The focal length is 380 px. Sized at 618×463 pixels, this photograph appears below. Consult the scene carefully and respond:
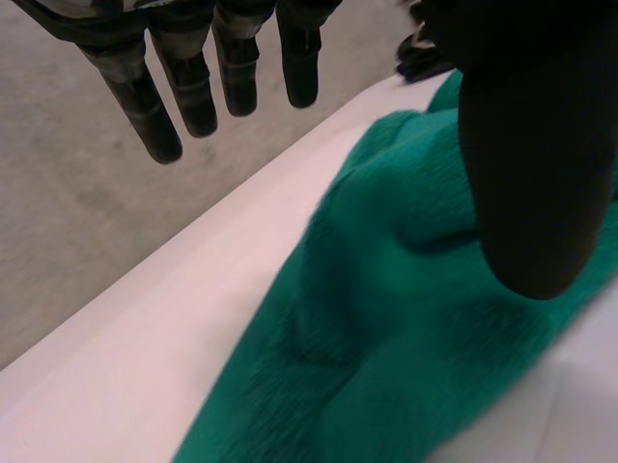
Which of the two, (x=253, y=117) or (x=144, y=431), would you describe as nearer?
(x=144, y=431)

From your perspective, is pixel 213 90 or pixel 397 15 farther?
pixel 397 15

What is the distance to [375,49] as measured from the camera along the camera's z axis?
90.1cm

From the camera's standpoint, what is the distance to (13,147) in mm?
463

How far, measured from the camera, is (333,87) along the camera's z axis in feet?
2.663

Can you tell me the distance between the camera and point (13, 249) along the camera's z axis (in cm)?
46.0

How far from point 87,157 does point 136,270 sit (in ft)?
0.552

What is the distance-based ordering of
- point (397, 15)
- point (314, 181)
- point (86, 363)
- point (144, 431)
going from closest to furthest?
point (144, 431) < point (86, 363) < point (314, 181) < point (397, 15)

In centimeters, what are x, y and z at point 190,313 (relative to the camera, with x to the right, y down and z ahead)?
(-9.0, 5.9, 28.6)

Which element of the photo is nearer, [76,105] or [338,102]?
[76,105]

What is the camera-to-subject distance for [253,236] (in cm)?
36.0

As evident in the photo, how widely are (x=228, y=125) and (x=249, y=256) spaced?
0.399 metres

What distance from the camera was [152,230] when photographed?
56.6cm

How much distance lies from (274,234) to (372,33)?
0.763 m

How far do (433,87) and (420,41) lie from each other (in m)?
0.071

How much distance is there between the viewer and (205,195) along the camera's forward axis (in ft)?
2.037

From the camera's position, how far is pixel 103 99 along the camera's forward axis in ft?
1.733

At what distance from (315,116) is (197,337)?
2.029 feet

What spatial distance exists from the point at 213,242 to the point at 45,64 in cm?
33.8

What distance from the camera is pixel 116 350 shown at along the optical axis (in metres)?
0.301

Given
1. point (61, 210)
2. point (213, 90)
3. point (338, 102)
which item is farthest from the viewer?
point (338, 102)

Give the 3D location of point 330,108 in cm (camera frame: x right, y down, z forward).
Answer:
(4.4, -26.9, 80.4)

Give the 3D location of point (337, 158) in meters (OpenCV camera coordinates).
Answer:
(0.032, -0.089, 0.441)
